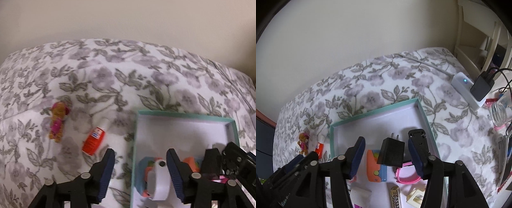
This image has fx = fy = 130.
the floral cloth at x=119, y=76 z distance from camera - 303mm.
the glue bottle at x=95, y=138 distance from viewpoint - 212mm.
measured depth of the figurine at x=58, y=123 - 216mm.
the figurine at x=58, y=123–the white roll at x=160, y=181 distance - 204mm.
